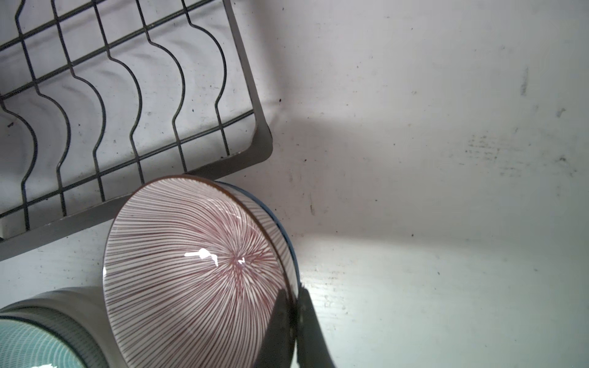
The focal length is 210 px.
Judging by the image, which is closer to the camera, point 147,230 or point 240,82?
point 147,230

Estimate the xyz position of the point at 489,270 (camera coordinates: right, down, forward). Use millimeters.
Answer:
(156, 66, 163)

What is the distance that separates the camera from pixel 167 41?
0.173 meters

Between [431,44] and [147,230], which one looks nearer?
[147,230]

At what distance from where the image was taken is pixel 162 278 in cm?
13.5

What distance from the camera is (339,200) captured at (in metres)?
0.173

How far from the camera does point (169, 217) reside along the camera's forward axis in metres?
0.127

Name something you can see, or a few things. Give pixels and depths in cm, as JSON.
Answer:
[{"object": "purple-striped bowl", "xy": [197, 270], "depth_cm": 14.3}]

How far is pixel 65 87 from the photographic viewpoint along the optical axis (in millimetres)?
181

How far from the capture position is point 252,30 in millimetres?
176

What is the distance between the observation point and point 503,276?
0.163 meters

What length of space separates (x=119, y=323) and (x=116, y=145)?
130 mm

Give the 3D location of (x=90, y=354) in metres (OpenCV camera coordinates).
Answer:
(-0.116, 0.093, 0.118)

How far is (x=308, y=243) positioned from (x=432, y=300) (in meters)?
0.108

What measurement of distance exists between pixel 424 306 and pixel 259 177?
6.53 inches

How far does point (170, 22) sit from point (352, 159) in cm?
18.5

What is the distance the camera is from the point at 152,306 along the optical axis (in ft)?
0.424
